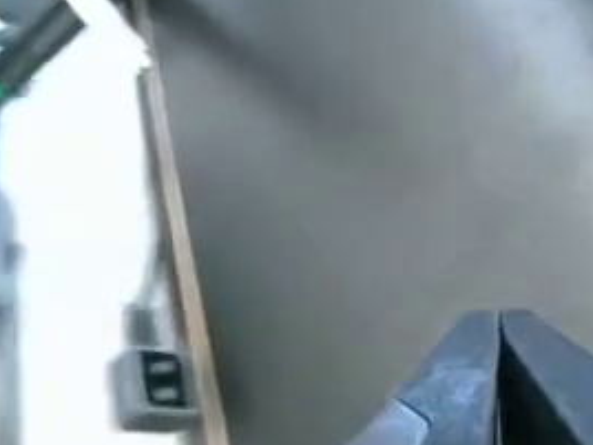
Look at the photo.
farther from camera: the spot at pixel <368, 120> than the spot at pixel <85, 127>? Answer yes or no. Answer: No.
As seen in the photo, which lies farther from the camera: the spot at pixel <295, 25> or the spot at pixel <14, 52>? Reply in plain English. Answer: It would be the spot at pixel <14, 52>.
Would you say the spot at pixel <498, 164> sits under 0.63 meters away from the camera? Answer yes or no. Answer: Yes.
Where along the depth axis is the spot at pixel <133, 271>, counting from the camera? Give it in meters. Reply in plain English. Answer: Roughly 0.59 meters.
